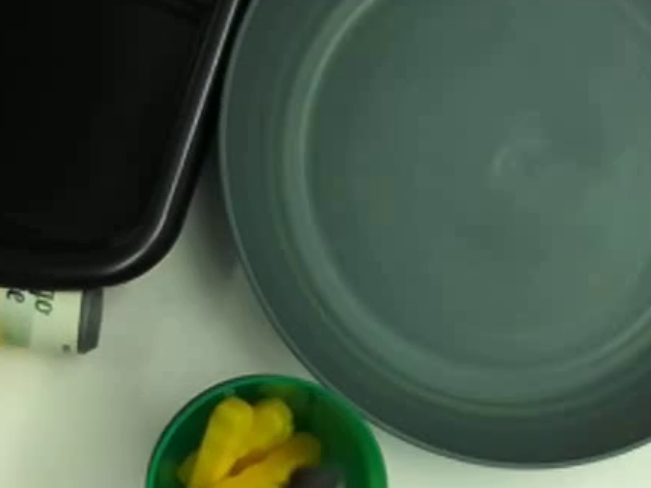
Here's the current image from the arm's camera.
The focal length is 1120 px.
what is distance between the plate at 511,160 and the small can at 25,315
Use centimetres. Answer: They're about 20.7 centimetres apart.
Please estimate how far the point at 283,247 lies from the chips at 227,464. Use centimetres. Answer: About 10.1 centimetres.
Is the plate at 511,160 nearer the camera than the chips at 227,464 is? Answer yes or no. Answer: no
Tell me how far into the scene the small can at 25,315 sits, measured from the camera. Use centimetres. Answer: Estimated at 41.7 centimetres.
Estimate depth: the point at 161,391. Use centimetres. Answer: Roughly 44.7 centimetres.
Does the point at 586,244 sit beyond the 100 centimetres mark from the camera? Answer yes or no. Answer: no
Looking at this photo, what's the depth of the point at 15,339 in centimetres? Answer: Depth: 42.0 centimetres.
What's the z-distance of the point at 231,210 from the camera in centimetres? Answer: Maybe 42.7 centimetres.
